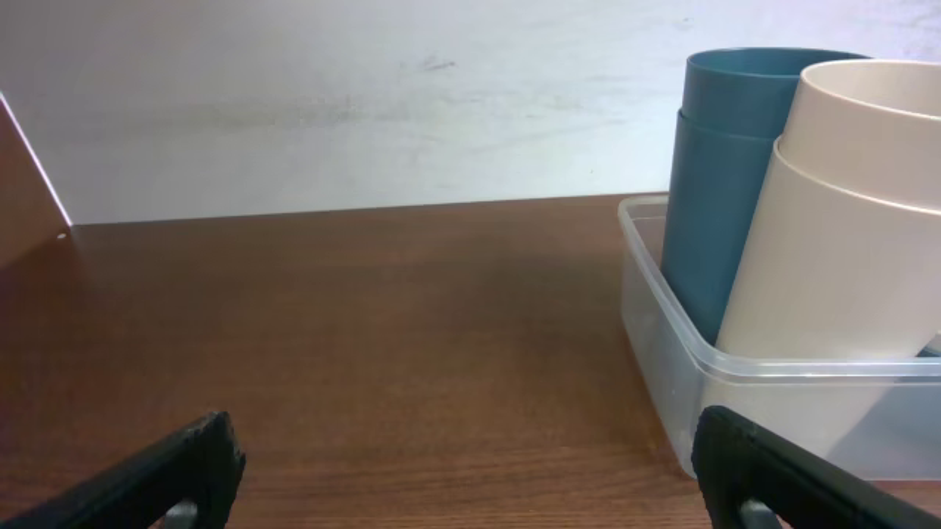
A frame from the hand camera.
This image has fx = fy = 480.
In the wrist camera image, the vertical offset of the blue cup at (721, 160) from the gripper's pointing line is 0.9 centimeters up.
To center on the container at (697, 376), the arm must translate right.
As far as I can tell, the container at (697, 376) is 22.6 centimeters from the camera.
With respect to the fingers, the blue cup at (721, 160) is located on the right.
